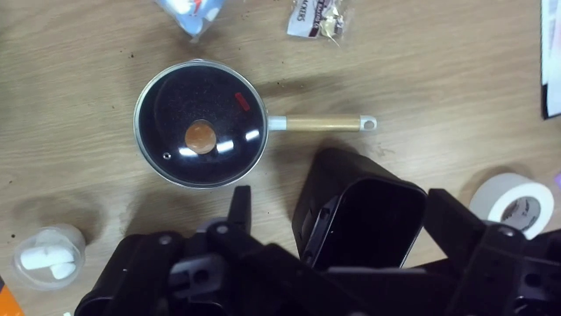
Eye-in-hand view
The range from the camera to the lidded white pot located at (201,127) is 36.3 centimeters.
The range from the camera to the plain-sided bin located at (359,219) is 55.9 centimeters.
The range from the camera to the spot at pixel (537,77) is 56.3 centimeters.
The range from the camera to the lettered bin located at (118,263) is 44.8 centimeters.
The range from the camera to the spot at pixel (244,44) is 46.5 centimeters.
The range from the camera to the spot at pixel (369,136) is 55.1 centimeters.
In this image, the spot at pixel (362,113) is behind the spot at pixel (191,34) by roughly 11.0 centimeters.
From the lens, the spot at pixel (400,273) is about 9.6 centimeters away.
